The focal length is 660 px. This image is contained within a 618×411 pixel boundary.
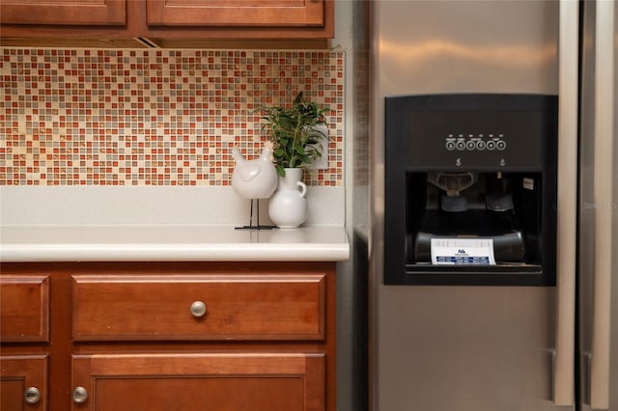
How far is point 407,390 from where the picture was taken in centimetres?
137

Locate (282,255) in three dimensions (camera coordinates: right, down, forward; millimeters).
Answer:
(-57, 107, 1419)

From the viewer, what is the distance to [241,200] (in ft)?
6.45

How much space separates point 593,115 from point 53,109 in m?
1.47

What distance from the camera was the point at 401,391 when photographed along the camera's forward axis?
1369mm

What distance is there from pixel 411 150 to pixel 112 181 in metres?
1.00

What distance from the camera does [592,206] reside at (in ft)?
4.28

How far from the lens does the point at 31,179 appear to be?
195 centimetres

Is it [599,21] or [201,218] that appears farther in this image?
[201,218]

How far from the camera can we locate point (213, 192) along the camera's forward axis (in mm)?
1961

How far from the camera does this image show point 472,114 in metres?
1.34

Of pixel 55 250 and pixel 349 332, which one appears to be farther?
pixel 349 332

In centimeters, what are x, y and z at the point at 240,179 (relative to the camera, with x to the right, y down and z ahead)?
(-18, -7, 178)

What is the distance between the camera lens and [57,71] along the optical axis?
1931 millimetres

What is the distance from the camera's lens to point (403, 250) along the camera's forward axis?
53.6 inches

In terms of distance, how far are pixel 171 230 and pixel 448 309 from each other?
81 centimetres

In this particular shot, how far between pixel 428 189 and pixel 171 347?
0.66m

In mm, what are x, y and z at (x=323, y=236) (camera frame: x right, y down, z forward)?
(37, 77, 1620)

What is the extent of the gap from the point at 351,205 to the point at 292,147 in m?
0.28

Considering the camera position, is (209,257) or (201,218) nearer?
(209,257)

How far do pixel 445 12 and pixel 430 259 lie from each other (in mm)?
505
